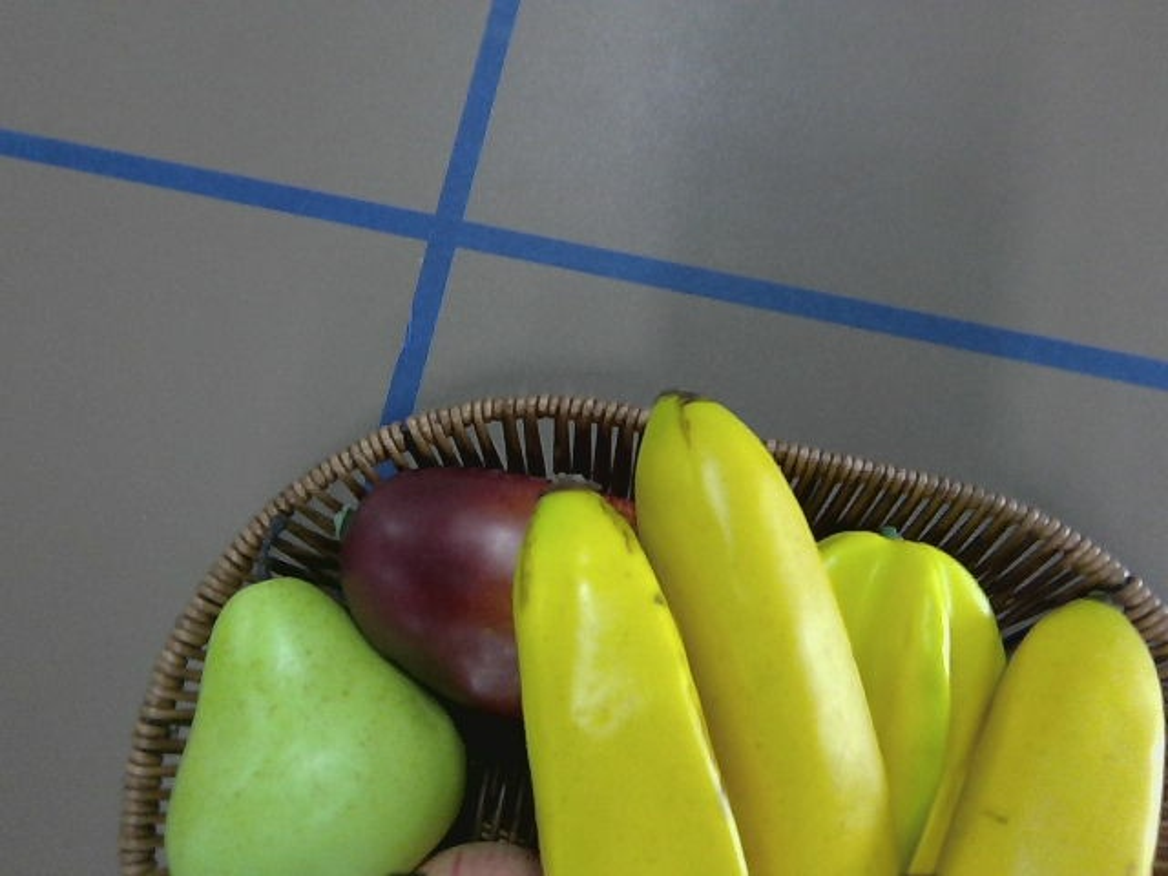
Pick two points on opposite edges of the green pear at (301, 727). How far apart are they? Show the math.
Physical size ≈ 6.6 cm
Opposite edges: (192, 727), (453, 727)
Size in the image = 453 − 192 = 261 px
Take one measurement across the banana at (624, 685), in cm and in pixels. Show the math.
Physical size ≈ 3.6 cm
Opposite edges: (523, 700), (691, 676)
Size in the image = √((691 − 523)² + (700 − 676)²) = 170 px
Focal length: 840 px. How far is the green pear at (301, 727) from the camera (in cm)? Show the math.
Distance from the camera = focal length × physical size / size in the image = 840 × 6.6 / 261 = 21.2 cm
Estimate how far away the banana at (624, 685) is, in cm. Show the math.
Distance from the camera = focal length × physical size / size in the image = 840 × 3.6 / 170 = 17.8 cm
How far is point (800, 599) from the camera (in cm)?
18.6
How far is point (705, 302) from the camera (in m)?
0.292
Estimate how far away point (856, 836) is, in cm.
16.7
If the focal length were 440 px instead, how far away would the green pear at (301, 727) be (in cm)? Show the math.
Distance from the camera = focal length × physical size / size in the image = 440 × 6.6 / 261 = 11.1 cm
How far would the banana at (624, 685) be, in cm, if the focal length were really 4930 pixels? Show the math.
Distance from the camera = focal length × physical size / size in the image = 4930 × 3.6 / 170 = 104.4 cm
